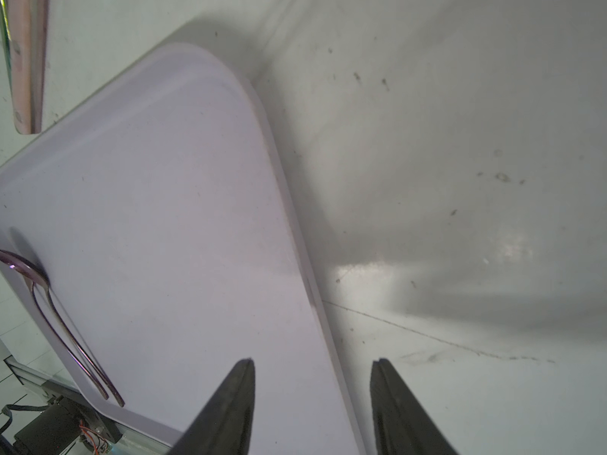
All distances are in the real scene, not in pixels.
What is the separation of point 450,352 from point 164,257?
0.160 m

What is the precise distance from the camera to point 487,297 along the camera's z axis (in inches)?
3.55

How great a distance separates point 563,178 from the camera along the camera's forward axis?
0.227ft

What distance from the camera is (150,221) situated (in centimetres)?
15.3

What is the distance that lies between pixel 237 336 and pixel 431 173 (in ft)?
0.449

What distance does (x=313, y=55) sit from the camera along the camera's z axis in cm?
8.6

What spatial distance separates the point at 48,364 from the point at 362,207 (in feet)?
1.791

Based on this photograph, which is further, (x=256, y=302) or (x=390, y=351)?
(x=256, y=302)

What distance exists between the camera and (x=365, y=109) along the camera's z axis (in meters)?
0.085

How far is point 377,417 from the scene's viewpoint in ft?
0.283

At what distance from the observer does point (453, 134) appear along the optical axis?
77 millimetres

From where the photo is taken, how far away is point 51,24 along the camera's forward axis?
137mm

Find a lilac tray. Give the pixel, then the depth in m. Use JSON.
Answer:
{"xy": [156, 178], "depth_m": 0.138}

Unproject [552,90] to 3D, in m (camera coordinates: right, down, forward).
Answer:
(0.066, -0.034, 0.064)

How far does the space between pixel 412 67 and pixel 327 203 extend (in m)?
0.051

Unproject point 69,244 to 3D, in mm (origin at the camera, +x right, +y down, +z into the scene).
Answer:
(-184, 12, 211)

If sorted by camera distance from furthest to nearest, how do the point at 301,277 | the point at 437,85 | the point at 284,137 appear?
the point at 301,277
the point at 284,137
the point at 437,85

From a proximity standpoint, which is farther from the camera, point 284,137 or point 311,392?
point 311,392
